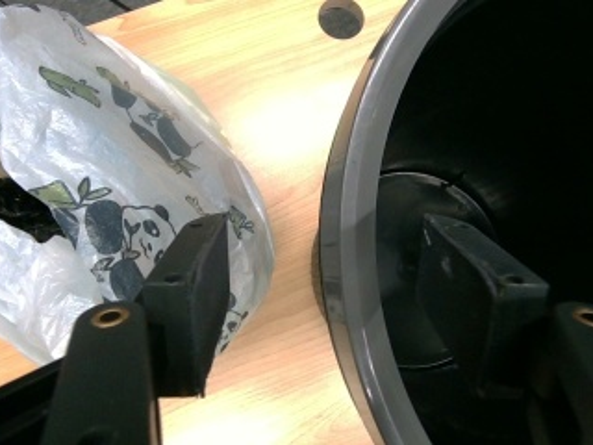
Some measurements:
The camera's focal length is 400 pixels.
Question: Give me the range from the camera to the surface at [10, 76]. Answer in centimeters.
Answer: Approx. 18cm.

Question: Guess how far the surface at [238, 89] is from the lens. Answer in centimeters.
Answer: Approx. 41cm.

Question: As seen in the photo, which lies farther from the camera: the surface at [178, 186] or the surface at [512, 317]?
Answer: The surface at [178, 186].

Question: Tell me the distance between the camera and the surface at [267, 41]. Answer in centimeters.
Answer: Approx. 42cm.

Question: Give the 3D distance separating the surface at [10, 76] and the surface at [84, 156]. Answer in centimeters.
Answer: Approx. 5cm.

